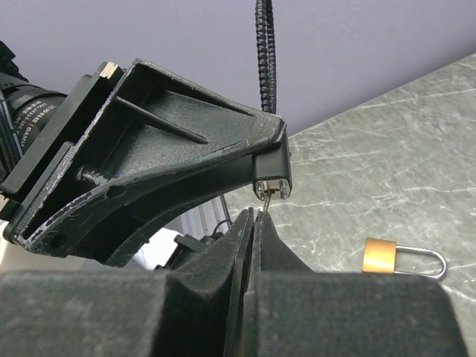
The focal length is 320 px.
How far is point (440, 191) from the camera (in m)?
0.531
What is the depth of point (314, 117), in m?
0.721
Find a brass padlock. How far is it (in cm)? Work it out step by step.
Position in the image: (381, 249)
Edge pixels: (363, 254), (446, 263)
Size in pixels = sqrt((446 - 363)**2 + (263 - 254)**2) = 83 px
True size ~ 11.6 cm
Depth = focal length * true size / size in pixels = 320 * 11.6 / 83 = 44.7 cm
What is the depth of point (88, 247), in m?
0.176
